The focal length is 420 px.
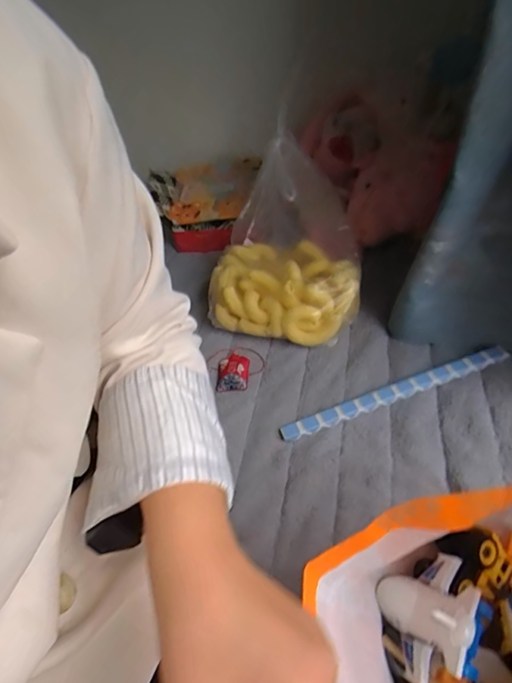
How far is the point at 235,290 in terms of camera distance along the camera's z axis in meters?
0.80

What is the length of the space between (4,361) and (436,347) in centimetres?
72.6

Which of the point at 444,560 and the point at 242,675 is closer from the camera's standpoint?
the point at 242,675

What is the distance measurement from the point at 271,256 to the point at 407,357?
316mm

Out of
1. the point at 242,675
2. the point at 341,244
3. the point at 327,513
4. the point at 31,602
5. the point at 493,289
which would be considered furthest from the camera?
the point at 341,244

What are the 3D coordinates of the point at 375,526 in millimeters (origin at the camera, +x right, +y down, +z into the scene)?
(96, 149, 342)

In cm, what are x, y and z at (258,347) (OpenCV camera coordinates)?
(0.5, 1.1, 81.3)

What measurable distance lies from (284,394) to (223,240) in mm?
443

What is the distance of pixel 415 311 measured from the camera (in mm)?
689

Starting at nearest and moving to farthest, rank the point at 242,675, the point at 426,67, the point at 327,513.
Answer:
the point at 242,675
the point at 327,513
the point at 426,67

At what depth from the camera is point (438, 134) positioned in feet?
2.88

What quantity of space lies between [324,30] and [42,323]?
1073 millimetres

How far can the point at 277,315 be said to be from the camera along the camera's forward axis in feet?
2.50

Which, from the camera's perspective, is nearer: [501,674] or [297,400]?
[501,674]

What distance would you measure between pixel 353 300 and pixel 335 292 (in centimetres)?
3.7

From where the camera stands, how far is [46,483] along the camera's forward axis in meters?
0.21

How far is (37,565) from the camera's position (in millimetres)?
281

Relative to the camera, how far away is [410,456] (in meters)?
0.62

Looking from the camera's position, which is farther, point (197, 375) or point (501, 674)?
point (501, 674)

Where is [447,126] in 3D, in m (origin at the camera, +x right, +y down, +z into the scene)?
(0.385, -0.434, 0.853)

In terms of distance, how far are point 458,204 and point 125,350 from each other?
1.613 feet

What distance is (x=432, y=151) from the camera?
878 millimetres

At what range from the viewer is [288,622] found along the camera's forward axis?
0.21 m
